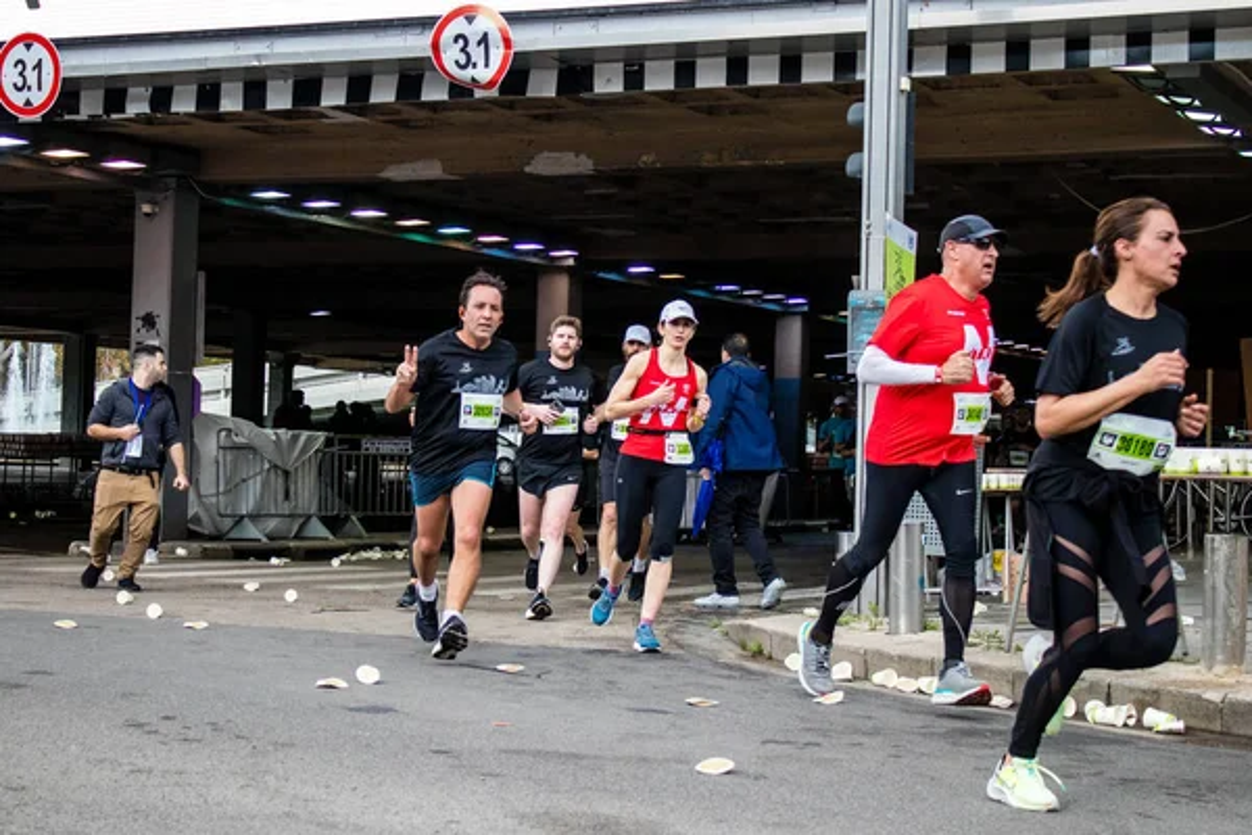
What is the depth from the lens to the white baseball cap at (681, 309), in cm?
1105.5
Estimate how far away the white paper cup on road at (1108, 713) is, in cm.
821.9
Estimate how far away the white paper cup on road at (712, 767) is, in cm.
635.2
